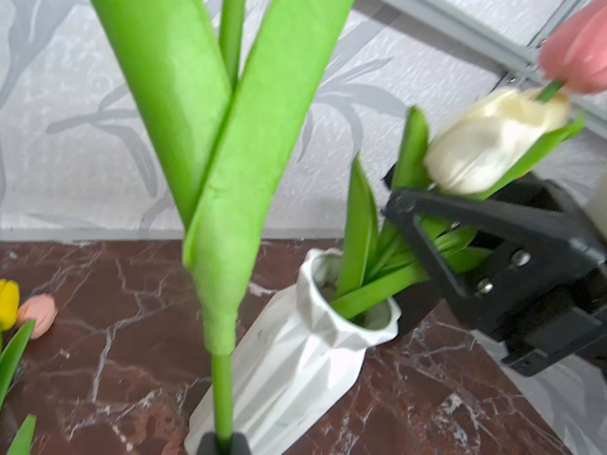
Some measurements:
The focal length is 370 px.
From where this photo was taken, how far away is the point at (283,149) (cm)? 7.6
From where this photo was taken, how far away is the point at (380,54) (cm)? 60.1
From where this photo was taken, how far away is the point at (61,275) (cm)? 40.1
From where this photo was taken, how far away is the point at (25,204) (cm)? 42.3
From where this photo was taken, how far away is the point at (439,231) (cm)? 22.8
